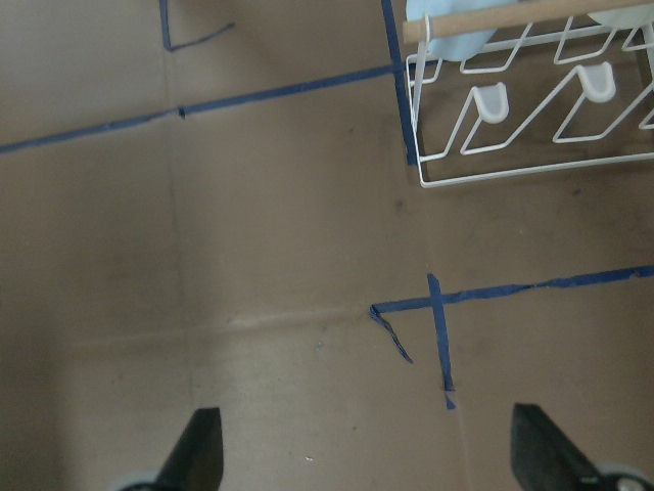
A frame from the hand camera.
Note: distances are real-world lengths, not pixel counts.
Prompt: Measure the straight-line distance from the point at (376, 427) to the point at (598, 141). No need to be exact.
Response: Approximately 34 cm.

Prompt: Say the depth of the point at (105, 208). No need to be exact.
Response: Its depth is about 51 cm.

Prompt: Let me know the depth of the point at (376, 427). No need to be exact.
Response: I'd estimate 45 cm.

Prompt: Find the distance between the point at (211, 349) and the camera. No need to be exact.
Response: About 48 cm from the camera.

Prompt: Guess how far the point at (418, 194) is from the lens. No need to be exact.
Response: Close to 46 cm.

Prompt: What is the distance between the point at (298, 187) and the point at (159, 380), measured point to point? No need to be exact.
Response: Just about 24 cm.

